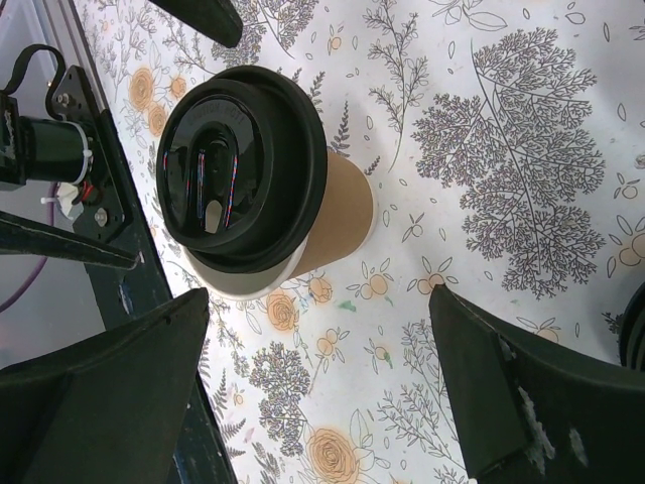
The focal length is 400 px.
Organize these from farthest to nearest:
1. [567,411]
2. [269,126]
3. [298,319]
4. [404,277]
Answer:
[298,319], [404,277], [269,126], [567,411]

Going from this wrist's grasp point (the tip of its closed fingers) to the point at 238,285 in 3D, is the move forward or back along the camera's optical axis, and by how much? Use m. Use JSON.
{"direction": "forward", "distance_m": 0.033}

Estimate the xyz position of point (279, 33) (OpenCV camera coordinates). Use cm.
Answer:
(-3.1, -15.0, 27.8)

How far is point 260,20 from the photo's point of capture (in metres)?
0.286

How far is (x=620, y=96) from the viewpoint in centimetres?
17.4

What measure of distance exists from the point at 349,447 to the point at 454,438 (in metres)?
0.074

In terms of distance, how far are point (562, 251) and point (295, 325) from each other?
17.4cm

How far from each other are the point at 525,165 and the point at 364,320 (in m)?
0.128

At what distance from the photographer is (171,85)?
347 mm

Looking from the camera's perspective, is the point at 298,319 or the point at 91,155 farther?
the point at 91,155

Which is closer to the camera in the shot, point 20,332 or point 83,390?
point 83,390

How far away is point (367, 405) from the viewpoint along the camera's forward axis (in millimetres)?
255

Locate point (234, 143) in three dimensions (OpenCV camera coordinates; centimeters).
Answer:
(-3.4, -3.9, 15.1)

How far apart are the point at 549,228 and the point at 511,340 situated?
12.4 cm

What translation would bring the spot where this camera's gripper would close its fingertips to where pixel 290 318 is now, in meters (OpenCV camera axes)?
(-0.022, 0.033, 0.137)

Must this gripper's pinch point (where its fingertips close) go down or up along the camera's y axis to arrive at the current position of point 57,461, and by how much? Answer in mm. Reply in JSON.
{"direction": "down", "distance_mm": 18}

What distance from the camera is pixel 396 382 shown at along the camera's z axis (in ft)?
0.796

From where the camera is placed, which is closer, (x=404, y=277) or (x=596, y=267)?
(x=596, y=267)

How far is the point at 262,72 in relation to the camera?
0.159m

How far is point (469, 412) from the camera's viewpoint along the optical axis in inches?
4.35

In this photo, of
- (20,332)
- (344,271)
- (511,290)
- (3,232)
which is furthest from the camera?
(20,332)

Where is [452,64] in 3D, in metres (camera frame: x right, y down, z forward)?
(0.070, -0.099, 0.214)

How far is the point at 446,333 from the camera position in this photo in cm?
13.0

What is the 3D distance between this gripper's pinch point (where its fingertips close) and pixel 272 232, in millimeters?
31

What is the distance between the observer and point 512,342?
0.092 meters

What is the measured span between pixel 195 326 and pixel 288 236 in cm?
4.9

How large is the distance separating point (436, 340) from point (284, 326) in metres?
0.165
